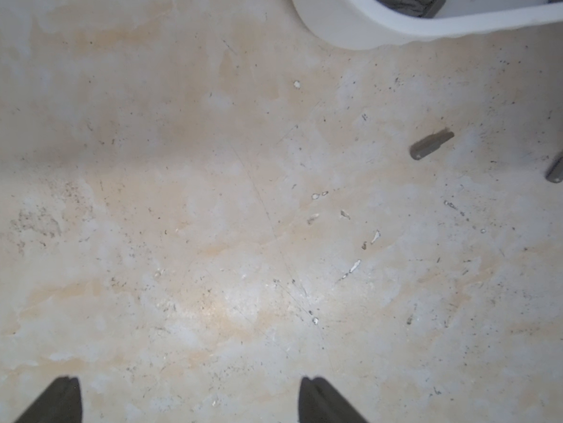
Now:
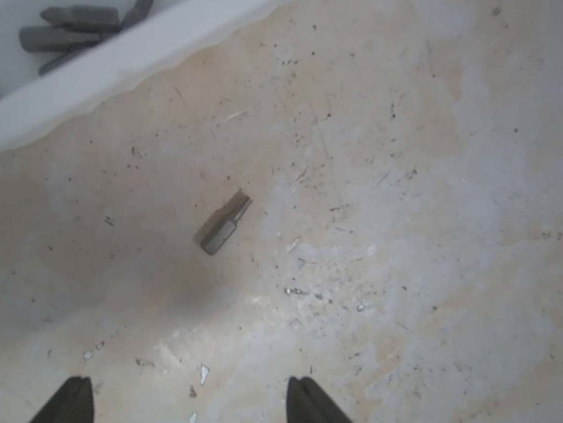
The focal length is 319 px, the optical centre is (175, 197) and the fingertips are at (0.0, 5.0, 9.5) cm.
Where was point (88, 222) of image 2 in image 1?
[352, 113]
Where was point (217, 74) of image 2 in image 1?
[462, 53]
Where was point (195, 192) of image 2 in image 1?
[419, 119]
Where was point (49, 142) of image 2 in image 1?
[354, 55]
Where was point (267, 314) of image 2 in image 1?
[428, 213]
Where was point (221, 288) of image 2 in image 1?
[409, 185]
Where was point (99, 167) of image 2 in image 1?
[373, 82]
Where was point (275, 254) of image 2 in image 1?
[448, 176]
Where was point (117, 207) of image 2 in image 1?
[372, 110]
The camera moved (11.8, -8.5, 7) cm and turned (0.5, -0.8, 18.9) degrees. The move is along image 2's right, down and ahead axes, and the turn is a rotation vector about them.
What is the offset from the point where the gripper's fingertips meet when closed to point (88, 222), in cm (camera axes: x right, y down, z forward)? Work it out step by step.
Same point in image 1: (352, 113)
Lens distortion: small
Corrected for the turn = (352, 113) rotated by (-0.5, 0.8, -18.9) degrees = (321, 62)
Parallax in x = 321 − 88 = 233 px
Pixels from centre = 321 − 175 = 146 px
Depth = (focal length × move right − pixels from centre × move ahead) / parallax = (319 × 11.8 − 146 × 7) / 233 = (3764.2 − 1022) / 233 = 2742.2 / 233 = 11.8 cm
Right of the camera = (x − centre x) × depth / focal length = (88 − 175) × 11.8 / 319 = -3.2 cm
Down from the camera = (y − centre y) × depth / focal length = (222 − 197) × 11.8 / 319 = 0.9 cm
From the fingertips = (right, down, depth) − fingertips = (-3.2, 0.9, 11.8) − (0.0, 5.0, 9.5) = (-3.2, -4.1, 2.3) cm
Is that point where the fingertips would close? no
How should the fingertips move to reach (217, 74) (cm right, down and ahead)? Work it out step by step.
Same point in image 1: (462, 53)
Lens distortion: small
Corrected for the turn = (462, 53) rotated by (-0.5, 0.8, -18.9) degrees = (406, -32)
Parallax in x = 406 − 217 = 189 px
Pixels from centre = 406 − 175 = 231 px
Depth = (focal length × move right − pixels from centre × move ahead) / parallax = (319 × 11.8 − 231 × 7) / 189 = (3764.2 − 1617) / 189 = 2147.2 / 189 = 11.4 cm
Right of the camera ≈ 1.5 cm
Down from the camera ≈ -4.1 cm
From the fingertips = (right, down, depth) − fingertips = (1.5, -4.1, 11.4) − (0.0, 5.0, 9.5) = (1.5, -9.1, 1.9) cm
Is that point where the fingertips would close? no
